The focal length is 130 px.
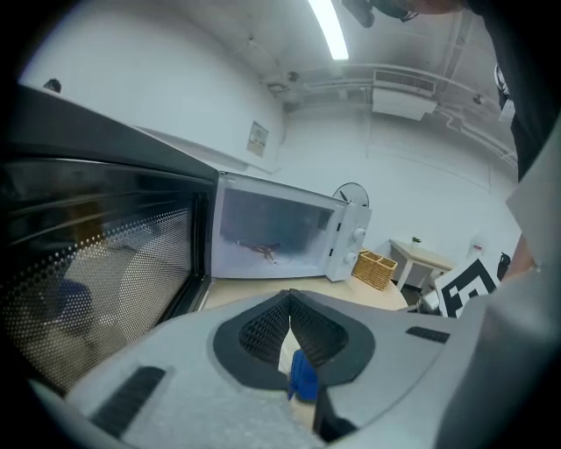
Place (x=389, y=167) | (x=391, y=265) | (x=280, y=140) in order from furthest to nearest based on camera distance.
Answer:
(x=280, y=140) → (x=389, y=167) → (x=391, y=265)

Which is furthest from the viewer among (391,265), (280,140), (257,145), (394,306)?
(280,140)

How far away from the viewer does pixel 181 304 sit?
0.142 m

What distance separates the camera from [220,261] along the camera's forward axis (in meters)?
0.278

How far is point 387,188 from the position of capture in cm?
181.1

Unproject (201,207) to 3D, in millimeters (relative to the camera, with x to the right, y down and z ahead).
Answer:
(-132, -27, 189)

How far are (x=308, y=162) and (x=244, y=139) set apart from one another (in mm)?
1261

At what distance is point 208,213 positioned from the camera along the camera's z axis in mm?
201

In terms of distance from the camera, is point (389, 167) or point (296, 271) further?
point (389, 167)

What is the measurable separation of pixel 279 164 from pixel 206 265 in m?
2.867

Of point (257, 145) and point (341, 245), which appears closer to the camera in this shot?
point (341, 245)

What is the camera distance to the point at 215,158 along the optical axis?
67.21 inches

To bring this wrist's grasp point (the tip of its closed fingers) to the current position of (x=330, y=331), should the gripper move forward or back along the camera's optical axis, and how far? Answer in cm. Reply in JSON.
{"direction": "back", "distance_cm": 5.2}

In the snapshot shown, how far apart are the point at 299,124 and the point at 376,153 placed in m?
1.671

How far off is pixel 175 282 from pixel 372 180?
2531mm

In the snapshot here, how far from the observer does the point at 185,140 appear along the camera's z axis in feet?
4.062

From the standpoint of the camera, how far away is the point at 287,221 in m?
0.523

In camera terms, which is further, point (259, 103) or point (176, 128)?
point (259, 103)

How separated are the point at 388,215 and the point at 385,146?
117.1 centimetres

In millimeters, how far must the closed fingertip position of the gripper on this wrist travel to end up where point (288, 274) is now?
255

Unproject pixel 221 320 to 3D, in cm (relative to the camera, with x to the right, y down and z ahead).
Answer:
(-3.4, 5.1, 5.8)

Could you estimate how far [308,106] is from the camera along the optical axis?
2267mm

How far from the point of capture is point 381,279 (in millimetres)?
378

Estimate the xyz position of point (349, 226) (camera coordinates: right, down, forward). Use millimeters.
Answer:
(181, 7, 350)

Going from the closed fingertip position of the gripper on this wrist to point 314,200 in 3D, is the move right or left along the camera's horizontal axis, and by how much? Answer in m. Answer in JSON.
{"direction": "right", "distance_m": 0.063}

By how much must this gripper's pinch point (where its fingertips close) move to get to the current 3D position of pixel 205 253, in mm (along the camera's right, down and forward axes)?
(-149, -1, 103)

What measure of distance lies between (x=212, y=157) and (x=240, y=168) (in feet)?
1.827
